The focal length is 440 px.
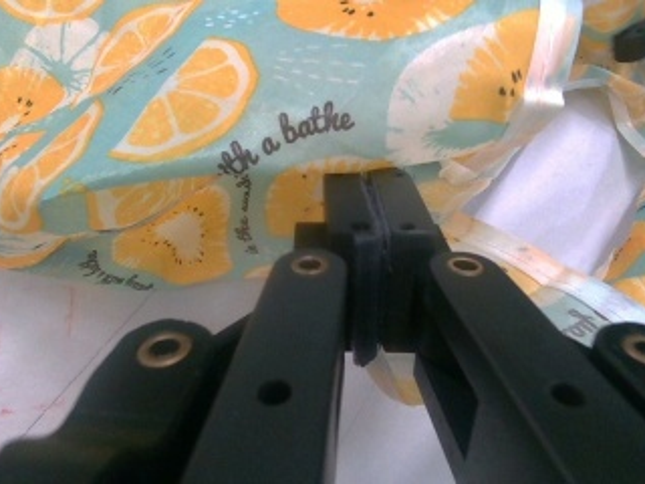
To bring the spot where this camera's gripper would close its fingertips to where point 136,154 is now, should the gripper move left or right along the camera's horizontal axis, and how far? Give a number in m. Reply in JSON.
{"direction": "left", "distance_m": 0.050}

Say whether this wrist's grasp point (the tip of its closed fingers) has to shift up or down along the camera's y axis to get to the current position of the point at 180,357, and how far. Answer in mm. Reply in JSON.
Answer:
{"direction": "down", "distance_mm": 21}

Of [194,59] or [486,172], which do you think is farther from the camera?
[486,172]

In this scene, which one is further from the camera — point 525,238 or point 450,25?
point 525,238

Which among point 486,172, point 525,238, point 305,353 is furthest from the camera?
point 525,238

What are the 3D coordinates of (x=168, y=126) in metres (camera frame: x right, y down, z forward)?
(-0.039, -0.030, 0.113)

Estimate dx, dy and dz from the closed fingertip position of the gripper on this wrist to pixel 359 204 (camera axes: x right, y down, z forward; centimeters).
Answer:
(0.1, -0.4, -1.0)

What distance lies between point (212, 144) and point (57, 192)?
0.04m

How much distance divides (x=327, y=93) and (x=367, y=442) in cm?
13.0

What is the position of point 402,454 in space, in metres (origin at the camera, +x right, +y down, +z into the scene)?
(0.031, 0.082, 0.168)

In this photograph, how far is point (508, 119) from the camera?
0.361 ft

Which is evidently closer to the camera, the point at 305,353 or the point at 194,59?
the point at 305,353

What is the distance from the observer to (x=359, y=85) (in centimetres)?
10.2

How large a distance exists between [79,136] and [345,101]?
0.07m

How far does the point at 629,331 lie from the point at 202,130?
0.326 ft

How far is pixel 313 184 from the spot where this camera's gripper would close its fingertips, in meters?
0.02

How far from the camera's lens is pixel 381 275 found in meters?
0.09

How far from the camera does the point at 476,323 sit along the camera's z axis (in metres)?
0.07

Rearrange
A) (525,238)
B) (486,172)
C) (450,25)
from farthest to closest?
(525,238), (486,172), (450,25)

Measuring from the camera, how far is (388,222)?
9.1 cm

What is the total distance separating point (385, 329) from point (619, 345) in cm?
4.3

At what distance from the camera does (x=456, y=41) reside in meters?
0.10

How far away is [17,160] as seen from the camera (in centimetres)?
11.6

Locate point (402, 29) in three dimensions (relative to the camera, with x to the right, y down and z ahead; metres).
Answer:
(0.019, -0.050, 0.101)

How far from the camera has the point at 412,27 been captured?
101mm

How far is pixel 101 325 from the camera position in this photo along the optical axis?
0.542 feet

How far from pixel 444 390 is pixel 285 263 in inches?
1.49
